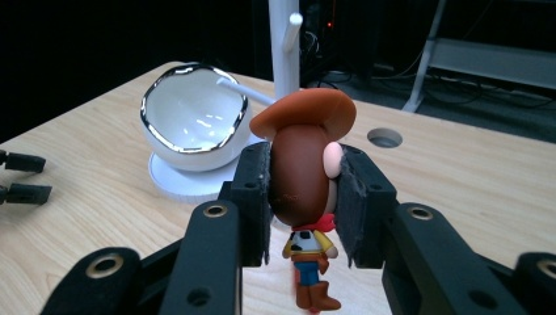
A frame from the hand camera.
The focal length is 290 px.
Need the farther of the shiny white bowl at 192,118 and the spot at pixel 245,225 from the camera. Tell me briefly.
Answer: It's the shiny white bowl at 192,118.
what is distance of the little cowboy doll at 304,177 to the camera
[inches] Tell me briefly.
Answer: The camera is 3.7 inches from the little cowboy doll at 304,177.
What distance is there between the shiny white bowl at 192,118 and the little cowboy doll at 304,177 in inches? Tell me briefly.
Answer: Best guess: 13.1 inches.
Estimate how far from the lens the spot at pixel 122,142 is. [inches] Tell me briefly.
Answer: Roughly 17.9 inches.
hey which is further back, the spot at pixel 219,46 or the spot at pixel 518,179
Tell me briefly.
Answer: The spot at pixel 219,46 is the more distant one.
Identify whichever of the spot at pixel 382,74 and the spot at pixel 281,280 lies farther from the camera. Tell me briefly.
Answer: The spot at pixel 382,74 is more distant.
